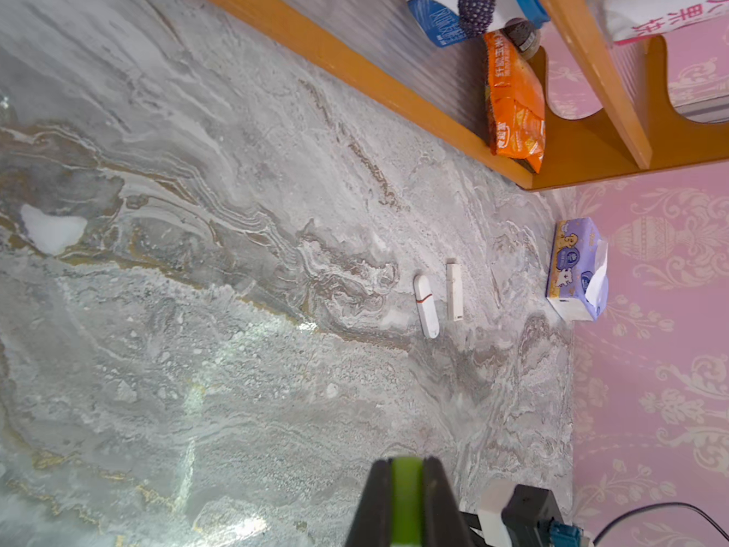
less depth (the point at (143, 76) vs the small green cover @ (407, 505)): the small green cover @ (407, 505)
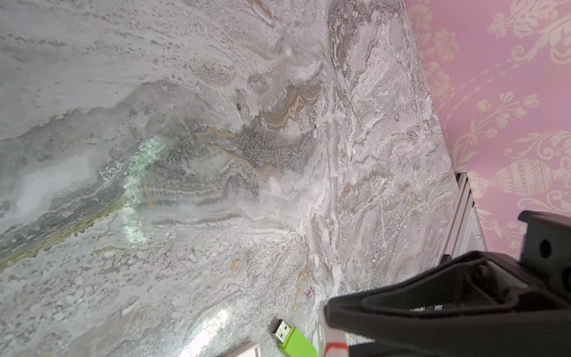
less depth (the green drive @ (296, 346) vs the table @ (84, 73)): the table
